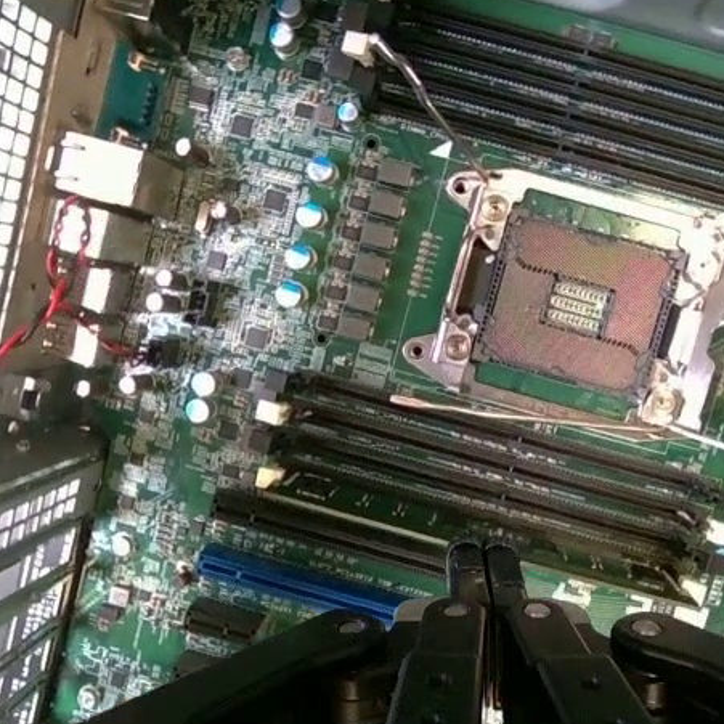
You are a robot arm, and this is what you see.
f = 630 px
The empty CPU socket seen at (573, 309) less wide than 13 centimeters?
yes
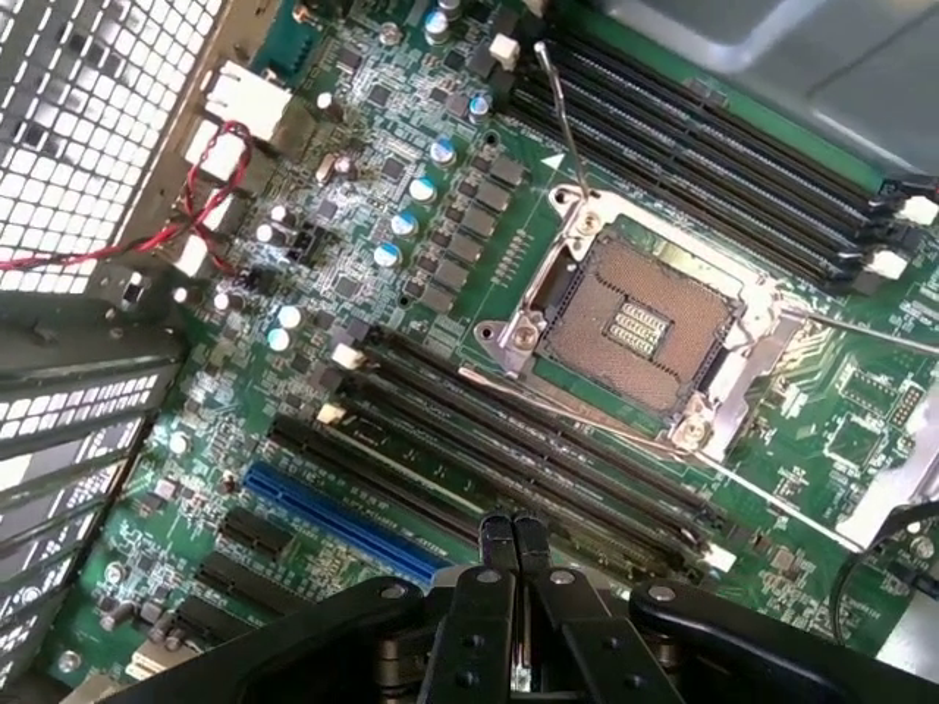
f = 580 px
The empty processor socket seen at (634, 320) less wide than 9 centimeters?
yes
